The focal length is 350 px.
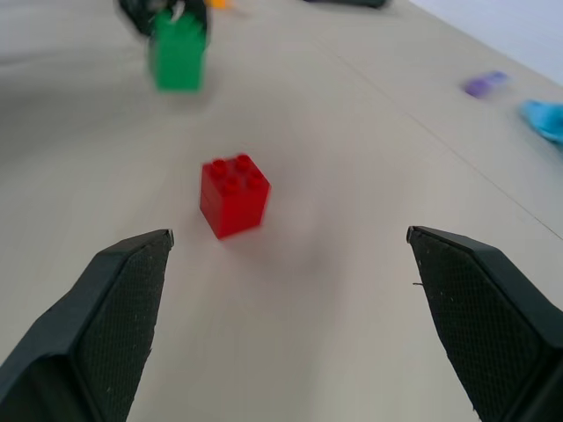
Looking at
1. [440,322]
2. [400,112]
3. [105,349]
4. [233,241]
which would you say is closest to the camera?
[105,349]

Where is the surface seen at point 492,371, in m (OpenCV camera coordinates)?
(0.042, 0.032, 0.066)

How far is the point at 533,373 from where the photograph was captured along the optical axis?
0.058 m

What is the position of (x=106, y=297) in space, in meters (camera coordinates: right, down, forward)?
(-0.031, 0.016, 0.063)

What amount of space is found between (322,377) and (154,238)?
0.387 ft

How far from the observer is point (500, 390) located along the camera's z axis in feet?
0.210

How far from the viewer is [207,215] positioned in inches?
8.64

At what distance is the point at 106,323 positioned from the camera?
2.46 inches

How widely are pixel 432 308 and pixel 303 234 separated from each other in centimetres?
14.4

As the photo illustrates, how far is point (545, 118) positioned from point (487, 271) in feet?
1.577

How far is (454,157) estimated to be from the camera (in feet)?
1.133

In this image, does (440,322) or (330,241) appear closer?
(440,322)

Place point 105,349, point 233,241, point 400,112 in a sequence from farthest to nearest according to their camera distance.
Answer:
1. point 400,112
2. point 233,241
3. point 105,349

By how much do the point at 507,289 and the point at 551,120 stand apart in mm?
486

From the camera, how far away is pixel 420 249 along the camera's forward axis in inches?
3.79

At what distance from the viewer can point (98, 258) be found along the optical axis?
73 mm

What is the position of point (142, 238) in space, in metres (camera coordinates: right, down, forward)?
(-0.033, 0.007, 0.087)

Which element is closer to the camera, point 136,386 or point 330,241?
point 136,386

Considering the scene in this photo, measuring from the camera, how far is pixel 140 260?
0.079 meters

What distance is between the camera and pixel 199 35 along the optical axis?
24.1 cm

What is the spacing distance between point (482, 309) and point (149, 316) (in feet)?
0.241

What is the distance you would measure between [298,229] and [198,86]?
0.131 metres

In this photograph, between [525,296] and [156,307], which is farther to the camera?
[156,307]
